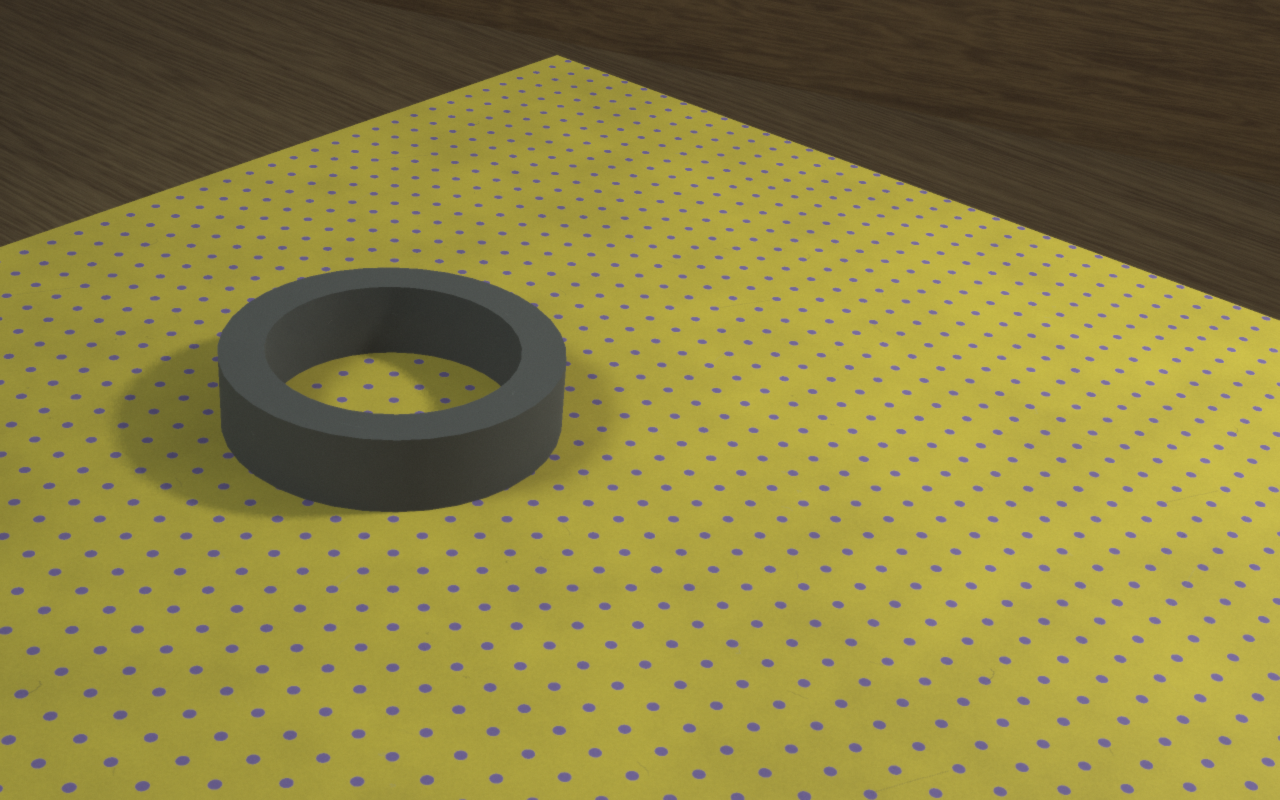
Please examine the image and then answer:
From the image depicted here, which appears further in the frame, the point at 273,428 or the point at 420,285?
the point at 420,285

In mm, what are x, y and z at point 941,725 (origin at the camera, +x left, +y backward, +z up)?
(-74, -428, -80)

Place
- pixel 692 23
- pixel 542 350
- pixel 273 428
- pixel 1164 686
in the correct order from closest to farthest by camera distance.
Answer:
pixel 1164 686 < pixel 273 428 < pixel 542 350 < pixel 692 23

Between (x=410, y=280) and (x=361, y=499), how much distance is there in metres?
0.096

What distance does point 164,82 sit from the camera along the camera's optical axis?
282.3cm

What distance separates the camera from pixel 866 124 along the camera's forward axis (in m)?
2.924

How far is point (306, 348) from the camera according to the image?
0.543 m

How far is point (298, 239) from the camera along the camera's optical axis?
62.4 cm

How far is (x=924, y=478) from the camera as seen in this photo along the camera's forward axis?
52.3cm

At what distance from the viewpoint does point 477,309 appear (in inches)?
21.43

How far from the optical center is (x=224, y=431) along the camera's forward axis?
19.98 inches

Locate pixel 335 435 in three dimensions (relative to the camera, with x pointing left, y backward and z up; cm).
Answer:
(8.3, -47.3, -1.0)

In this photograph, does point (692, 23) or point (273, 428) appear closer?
point (273, 428)

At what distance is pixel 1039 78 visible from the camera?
2.892 metres

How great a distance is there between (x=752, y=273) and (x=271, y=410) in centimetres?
21.3

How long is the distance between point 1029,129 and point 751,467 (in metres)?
2.543

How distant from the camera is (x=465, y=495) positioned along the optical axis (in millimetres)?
490

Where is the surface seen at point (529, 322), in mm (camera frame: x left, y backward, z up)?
(34, -536, 24)

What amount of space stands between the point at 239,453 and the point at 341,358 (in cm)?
6.7

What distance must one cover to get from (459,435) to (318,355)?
90 millimetres

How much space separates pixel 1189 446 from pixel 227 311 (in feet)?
1.036

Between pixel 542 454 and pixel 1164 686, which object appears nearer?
pixel 1164 686

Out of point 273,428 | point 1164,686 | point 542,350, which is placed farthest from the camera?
point 542,350
